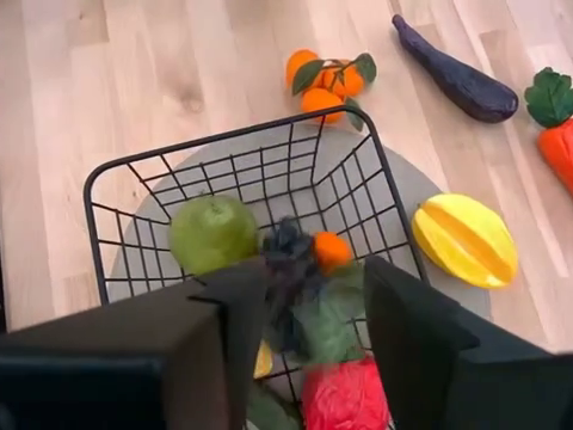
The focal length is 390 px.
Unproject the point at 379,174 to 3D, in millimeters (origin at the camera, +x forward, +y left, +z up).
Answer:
(416, -98, 43)

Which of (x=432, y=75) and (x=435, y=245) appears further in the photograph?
(x=432, y=75)

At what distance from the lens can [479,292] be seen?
39.8 centimetres

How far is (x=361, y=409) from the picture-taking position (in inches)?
12.07

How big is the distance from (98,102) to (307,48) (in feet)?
0.811

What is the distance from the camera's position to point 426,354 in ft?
0.238

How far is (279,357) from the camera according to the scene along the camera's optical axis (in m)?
0.374

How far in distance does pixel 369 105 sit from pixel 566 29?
263 mm

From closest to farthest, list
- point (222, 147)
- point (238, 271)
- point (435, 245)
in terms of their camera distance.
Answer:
point (238, 271)
point (435, 245)
point (222, 147)

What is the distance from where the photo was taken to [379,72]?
0.447 meters

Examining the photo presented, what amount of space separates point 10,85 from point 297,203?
35.8 centimetres

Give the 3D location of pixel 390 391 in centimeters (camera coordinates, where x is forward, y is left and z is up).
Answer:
(8.7, -2.3, -3.9)

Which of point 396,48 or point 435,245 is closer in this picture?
point 435,245

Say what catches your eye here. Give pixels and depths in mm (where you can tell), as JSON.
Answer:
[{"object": "red pepper", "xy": [347, 394], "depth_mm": 308}, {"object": "green apple", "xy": [213, 233], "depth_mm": 322}, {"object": "tangerine", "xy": [332, 250], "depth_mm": 333}, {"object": "blurred dark grapes", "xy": [288, 275]}]

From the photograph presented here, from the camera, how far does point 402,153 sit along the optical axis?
0.426 m

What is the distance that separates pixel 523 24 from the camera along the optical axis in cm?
47.0

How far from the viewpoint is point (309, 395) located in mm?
328

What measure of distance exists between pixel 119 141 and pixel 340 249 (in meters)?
0.266
